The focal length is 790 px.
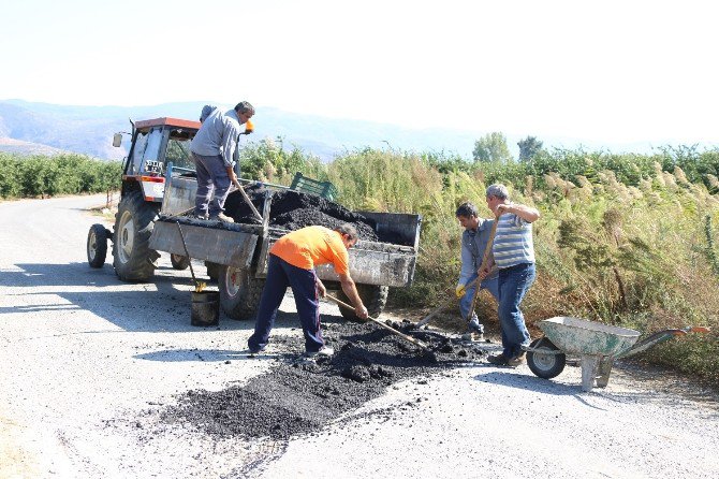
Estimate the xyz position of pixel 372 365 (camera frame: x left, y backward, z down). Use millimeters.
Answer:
(-121, -7078, 1137)

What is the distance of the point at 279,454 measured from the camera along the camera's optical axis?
15.9ft

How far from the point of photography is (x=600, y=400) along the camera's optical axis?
6.52 metres

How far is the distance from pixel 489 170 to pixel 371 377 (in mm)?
16252

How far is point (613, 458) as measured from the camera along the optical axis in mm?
5051

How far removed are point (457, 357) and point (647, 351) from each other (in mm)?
1994

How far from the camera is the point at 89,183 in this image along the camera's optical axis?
57594 millimetres

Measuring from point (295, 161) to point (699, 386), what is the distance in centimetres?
1918

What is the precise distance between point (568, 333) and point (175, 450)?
136 inches

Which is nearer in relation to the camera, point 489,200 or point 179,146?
point 489,200

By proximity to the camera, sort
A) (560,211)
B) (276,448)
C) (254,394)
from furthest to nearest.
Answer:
1. (560,211)
2. (254,394)
3. (276,448)

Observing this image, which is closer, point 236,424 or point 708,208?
point 236,424

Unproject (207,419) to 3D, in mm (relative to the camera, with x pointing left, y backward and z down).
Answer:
(1070, -5531, 1266)

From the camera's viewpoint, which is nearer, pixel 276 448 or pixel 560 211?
pixel 276 448

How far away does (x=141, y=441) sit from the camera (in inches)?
199

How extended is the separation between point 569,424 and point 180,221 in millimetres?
5642

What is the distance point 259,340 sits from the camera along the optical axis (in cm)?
742

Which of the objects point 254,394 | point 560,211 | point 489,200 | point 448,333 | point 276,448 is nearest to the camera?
point 276,448

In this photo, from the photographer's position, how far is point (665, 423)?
19.6 feet

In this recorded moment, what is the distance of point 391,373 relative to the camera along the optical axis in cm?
695

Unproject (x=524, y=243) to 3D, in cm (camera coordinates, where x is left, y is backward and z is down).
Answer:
(-157, -746, 4)

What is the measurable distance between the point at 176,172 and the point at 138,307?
8.90ft

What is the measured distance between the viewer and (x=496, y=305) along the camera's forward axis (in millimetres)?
9867
